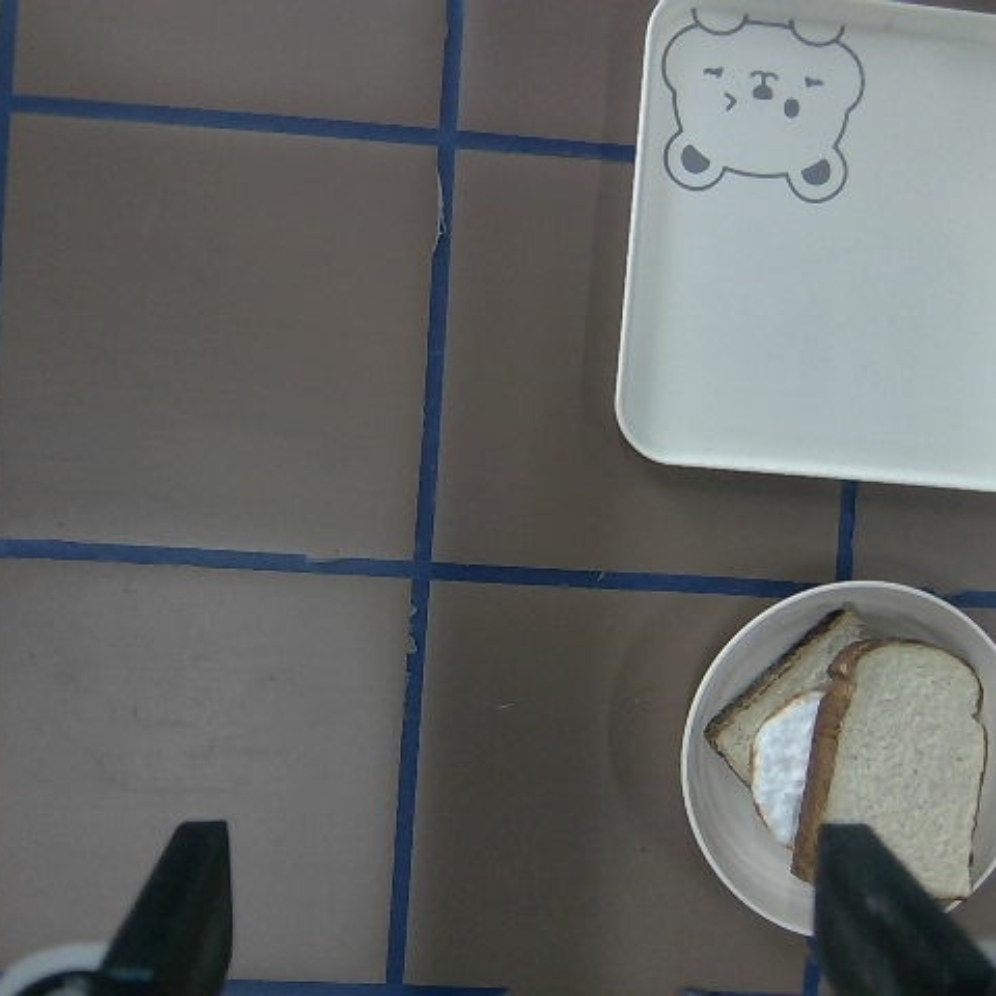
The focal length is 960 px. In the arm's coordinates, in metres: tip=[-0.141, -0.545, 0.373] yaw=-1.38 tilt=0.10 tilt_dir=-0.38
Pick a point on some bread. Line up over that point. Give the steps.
Bread: at (899, 735)
Spot straight below the gripper: (427, 591)
Gap right in the picture: about 0.251 m
Gap up in the picture: about -0.078 m
Picture right, in the arm's axes = (cos(yaw), sin(yaw)) = (cos(-1.38), sin(-1.38)) = (0.190, -0.982)
Picture up, in the arm's axes = (-sin(yaw), cos(yaw)) = (0.982, 0.190)
Move = gap right * picture right + gap up * picture up = 0.251 * (0.190, -0.982) + (-0.078) * (0.982, 0.190) = (-0.029, -0.261) m
Target = tip + move = (-0.141, -0.545) + (-0.029, -0.261) = (-0.170, -0.806) m
Length of the move = sqrt((-0.029)^2 + (-0.261)^2) = 0.263 m
Lined up before moving (within 0.02 m)? 0.263 >= 0.02, so no
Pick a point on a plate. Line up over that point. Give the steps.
Plate: at (737, 845)
Spot straight below the gripper: (427, 591)
Gap right in the picture: about 0.172 m
Gap up in the picture: about -0.144 m
Picture right, in the arm's axes = (cos(yaw), sin(yaw)) = (cos(-1.38), sin(-1.38)) = (0.190, -0.982)
Picture up, in the arm's axes = (-sin(yaw), cos(yaw)) = (0.982, 0.190)
Move = gap right * picture right + gap up * picture up = 0.172 * (0.190, -0.982) + (-0.144) * (0.982, 0.190) = (-0.109, -0.196) m
Target = tip + move = (-0.141, -0.545) + (-0.109, -0.196) = (-0.250, -0.741) m
Length of the move = sqrt((-0.109)^2 + (-0.196)^2) = 0.224 m
Lined up before moving (within 0.02 m)? 0.224 >= 0.02, so no
